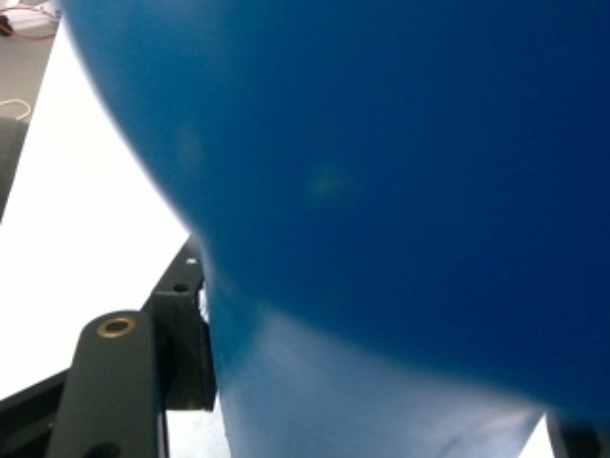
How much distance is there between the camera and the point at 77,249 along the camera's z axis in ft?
0.660

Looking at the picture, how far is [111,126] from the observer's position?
27.8 cm

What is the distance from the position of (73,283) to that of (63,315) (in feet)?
0.057

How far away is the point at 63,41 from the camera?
1.252ft

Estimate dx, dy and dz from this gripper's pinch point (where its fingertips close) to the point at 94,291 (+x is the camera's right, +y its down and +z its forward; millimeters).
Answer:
(-101, 22, 71)

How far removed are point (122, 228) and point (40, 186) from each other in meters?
0.068

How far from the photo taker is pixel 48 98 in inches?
12.08

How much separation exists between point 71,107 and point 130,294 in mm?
188

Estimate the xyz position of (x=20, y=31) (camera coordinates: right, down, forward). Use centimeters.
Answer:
(-141.8, -98.3, 201.2)

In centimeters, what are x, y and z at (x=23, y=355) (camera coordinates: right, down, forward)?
(-11.2, 5.0, 16.1)

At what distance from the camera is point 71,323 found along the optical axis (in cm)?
17.2

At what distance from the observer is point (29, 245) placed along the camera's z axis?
20.2 cm

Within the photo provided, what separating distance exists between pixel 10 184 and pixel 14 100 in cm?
158.3

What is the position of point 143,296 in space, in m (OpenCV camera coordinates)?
(-0.072, 0.030, 0.182)

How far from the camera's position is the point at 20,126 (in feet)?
1.223

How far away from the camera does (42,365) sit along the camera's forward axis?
0.519ft

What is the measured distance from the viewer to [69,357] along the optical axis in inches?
6.33

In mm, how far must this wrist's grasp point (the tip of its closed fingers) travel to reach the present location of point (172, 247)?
116

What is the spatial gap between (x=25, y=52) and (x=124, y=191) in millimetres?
2196

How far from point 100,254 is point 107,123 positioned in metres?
0.124
